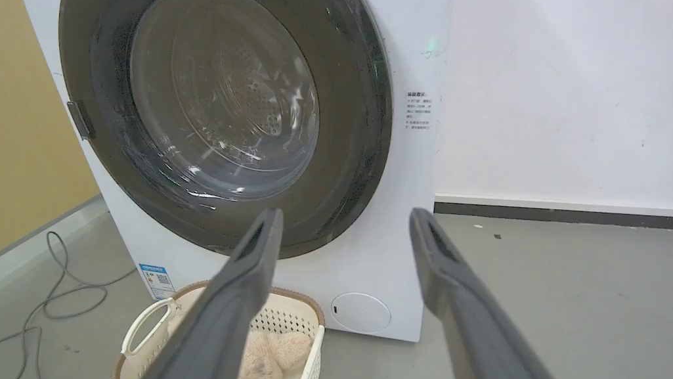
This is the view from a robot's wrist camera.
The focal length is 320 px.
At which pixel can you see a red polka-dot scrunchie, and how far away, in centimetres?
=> I don't see the red polka-dot scrunchie anywhere in the frame.
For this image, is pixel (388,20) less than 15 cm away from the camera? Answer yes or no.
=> no
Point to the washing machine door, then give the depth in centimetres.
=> (354,117), 40.2 cm
